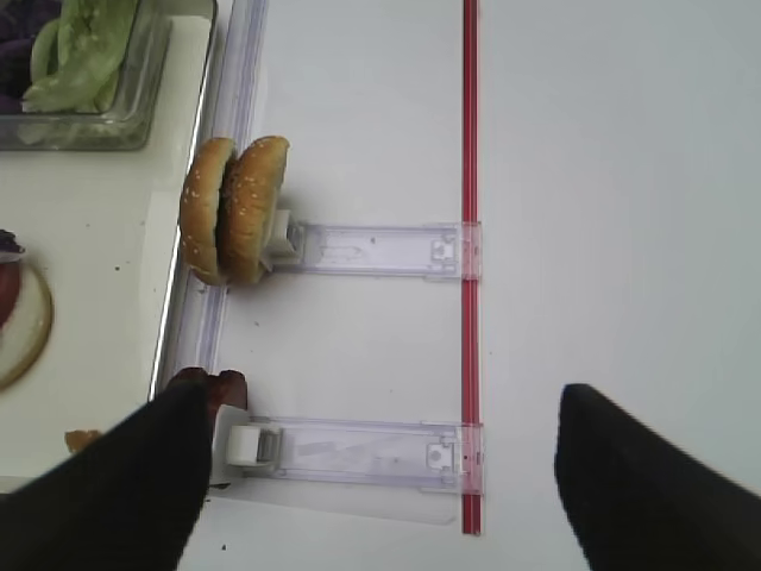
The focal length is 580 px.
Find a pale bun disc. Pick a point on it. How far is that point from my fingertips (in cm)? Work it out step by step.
Where the fingertips would meet: at (383, 428), depth ≈ 11.9 cm
Pale bun disc: at (199, 201), depth ≈ 29.8 cm
Forward = object depth - fingertip depth = 29.8 - 11.9 = 17.9 cm
Right of the fingertips ≈ -9.4 cm
Down from the fingertips ≈ -6.7 cm
Distance = √(forward² + right² + down²) = √(17.9² + (-9.4)² + (-6.7)²) = 21.3 cm
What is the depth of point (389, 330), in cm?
36.2
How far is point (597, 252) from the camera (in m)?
0.369
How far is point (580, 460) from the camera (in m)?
0.106
